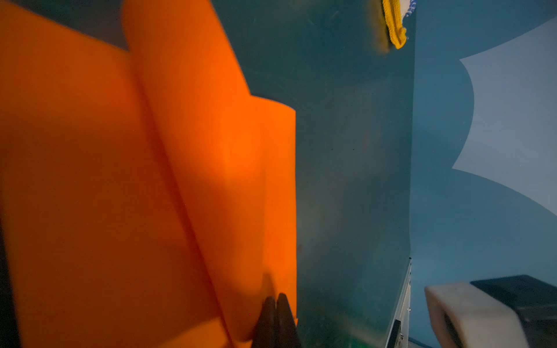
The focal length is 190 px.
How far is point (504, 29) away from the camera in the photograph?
35.4cm

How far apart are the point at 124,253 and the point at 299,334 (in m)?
0.111

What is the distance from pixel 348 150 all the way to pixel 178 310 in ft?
0.492

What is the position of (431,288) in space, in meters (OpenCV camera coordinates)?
(0.085, 0.053, 0.106)

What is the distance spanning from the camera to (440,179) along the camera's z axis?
449 mm

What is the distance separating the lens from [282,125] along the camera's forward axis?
94 mm

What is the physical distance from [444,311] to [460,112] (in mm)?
477

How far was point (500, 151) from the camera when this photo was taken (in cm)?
39.2

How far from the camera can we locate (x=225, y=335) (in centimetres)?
7.7

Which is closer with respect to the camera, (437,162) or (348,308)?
(348,308)

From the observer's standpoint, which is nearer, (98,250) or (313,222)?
(98,250)

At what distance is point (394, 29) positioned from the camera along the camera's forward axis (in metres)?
0.229

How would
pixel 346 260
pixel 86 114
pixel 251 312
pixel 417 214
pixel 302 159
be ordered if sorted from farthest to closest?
pixel 417 214 > pixel 346 260 > pixel 302 159 > pixel 251 312 > pixel 86 114

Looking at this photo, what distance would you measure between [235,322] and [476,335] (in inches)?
3.91

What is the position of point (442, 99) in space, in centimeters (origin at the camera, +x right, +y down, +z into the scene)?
(35.4, -16.9, 41.3)

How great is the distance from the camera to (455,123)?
413 mm

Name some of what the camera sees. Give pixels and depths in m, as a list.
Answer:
- paper (151, 180): 0.056 m

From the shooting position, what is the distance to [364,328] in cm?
22.3
